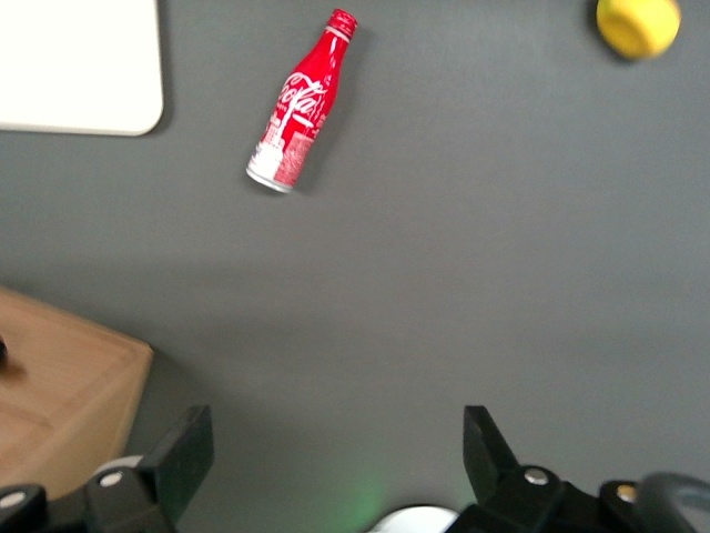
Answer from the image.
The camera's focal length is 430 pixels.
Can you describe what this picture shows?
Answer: A robot gripper's black fingers are at the bottom edge over a grey surface with a red Coca-Cola bottle, a yellow ball, a wooden box-like object and part of a white object with a rounded corner.
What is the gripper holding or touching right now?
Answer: The gripper's fingers are open and don't appear to be holding anything.
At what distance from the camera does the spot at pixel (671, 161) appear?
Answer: 48.7 cm
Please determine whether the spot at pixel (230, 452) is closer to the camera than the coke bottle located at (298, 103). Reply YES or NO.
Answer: NO
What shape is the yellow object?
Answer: It is round, like a ball.
